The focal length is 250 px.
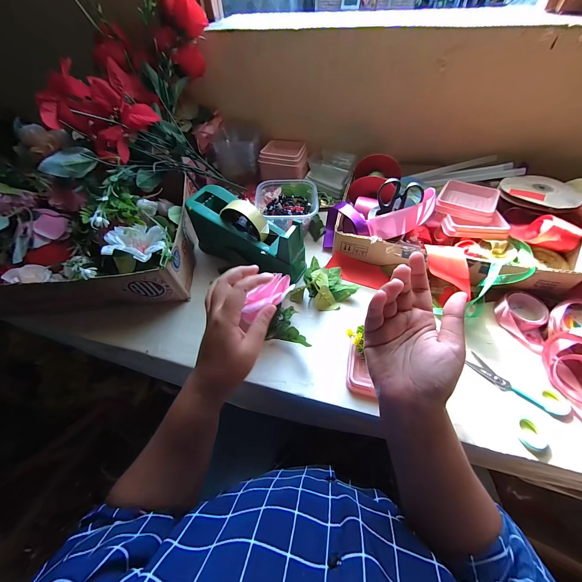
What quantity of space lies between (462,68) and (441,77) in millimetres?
31

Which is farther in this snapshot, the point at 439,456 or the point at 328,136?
the point at 328,136

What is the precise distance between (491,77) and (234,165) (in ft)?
1.683

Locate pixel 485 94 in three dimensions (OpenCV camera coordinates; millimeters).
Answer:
(345, -348, 452)

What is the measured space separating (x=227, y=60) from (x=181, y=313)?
492 millimetres

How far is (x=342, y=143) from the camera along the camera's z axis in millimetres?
569

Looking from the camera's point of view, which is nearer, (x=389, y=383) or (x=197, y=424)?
(x=389, y=383)

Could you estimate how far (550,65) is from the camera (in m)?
0.398

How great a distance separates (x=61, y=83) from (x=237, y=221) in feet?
1.031

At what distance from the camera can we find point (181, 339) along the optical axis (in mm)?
400

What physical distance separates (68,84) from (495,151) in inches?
29.59

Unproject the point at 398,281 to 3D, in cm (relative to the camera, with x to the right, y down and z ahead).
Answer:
(8.9, -0.7, 21.0)

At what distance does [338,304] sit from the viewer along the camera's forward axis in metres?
0.415

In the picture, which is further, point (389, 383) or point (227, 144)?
point (227, 144)

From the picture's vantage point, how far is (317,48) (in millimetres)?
454

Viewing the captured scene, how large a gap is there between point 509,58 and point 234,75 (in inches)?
18.81

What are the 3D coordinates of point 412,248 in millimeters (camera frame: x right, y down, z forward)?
(193, -67, 404)

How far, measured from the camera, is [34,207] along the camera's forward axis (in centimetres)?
41.0

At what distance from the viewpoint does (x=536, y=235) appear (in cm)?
40.4

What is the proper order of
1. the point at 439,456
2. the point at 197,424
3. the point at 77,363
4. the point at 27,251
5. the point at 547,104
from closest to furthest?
the point at 439,456 → the point at 197,424 → the point at 27,251 → the point at 547,104 → the point at 77,363

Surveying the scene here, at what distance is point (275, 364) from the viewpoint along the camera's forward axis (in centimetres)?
37.1

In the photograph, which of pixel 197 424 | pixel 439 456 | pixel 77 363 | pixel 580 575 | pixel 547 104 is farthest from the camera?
pixel 77 363

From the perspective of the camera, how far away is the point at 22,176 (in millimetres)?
421
